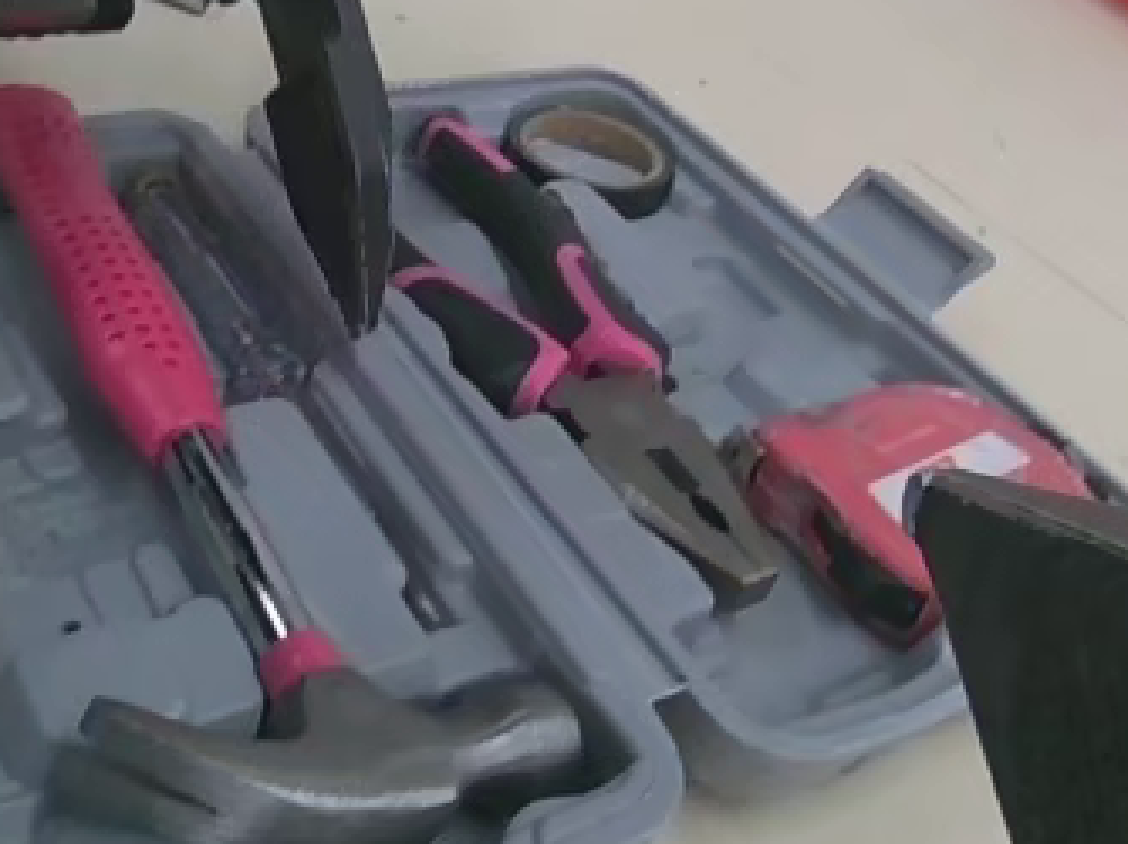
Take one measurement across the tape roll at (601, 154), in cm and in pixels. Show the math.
Actual span ~ 4.3 cm
Edge pixels: (510, 120), (671, 181)
Span in the image = sqrt((671 - 510)**2 + (181 - 120)**2) = 172 px
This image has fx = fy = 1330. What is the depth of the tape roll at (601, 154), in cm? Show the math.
Depth = focal length * actual span / span in the image = 1330 * 4.3 / 172 = 33.2 cm
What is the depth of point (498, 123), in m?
0.336
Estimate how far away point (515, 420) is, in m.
0.245
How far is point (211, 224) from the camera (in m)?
0.278
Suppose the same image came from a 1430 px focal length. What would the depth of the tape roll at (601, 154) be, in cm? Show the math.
Depth = focal length * actual span / span in the image = 1430 * 4.3 / 172 = 35.8 cm
